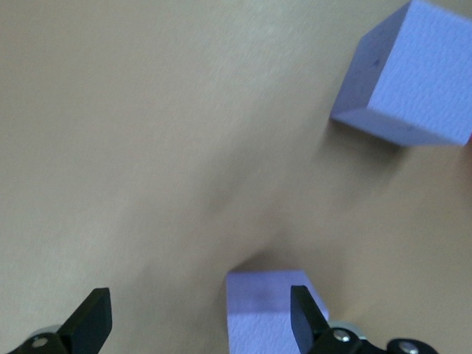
(1) Lining up with the purple block at (406, 92) — what's the left/right and up/down move for the gripper?
A. right: 11cm, then down: 11cm B. right: 11cm, then up: 11cm C. left: 11cm, then down: 11cm D. left: 11cm, then up: 11cm
Solution: B
(2) How far does the hand need to go straight ahead to be even with the purple block at (406, 92)? No need to be exact.
Solution: 1cm
